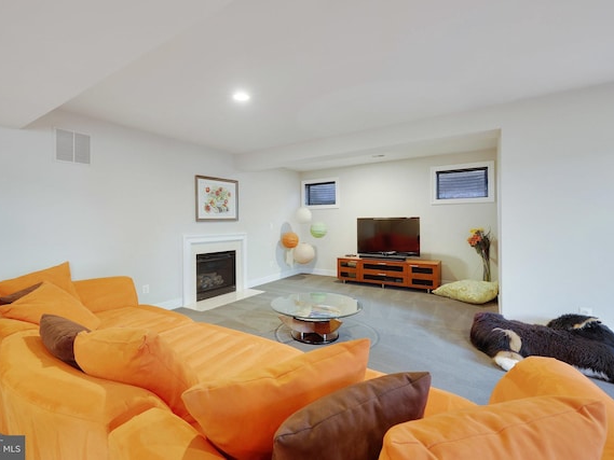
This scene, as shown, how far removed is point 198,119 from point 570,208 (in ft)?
12.8

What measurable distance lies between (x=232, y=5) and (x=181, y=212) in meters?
3.13

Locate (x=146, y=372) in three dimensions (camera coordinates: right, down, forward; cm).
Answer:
(-58, 51, 101)

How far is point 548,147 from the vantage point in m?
2.88

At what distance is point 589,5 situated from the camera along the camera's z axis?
1.69 meters

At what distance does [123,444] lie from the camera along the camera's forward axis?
78cm

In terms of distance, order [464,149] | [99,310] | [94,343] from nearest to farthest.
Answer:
[94,343] → [99,310] → [464,149]

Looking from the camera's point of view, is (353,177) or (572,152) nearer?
(572,152)

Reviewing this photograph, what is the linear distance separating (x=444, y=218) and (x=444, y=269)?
96 centimetres

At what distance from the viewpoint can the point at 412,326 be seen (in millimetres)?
3430

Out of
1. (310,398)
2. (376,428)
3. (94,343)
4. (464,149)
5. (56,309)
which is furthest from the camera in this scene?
(464,149)

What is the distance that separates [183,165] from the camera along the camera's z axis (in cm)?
421

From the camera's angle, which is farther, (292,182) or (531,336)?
(292,182)

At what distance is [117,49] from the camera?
1.51 meters

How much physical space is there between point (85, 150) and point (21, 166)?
0.60 metres

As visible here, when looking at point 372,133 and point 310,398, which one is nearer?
point 310,398

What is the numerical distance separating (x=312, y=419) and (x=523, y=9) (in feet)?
7.60

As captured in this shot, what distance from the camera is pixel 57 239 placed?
9.58 feet

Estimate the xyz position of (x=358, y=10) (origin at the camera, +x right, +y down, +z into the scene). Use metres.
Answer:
(0.29, -1.24, 1.64)

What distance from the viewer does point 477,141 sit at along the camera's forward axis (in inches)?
176

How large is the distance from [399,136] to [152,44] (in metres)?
2.86

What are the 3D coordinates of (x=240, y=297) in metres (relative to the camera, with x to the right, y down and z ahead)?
(-1.10, 1.10, 4.67)

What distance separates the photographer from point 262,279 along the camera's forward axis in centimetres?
571
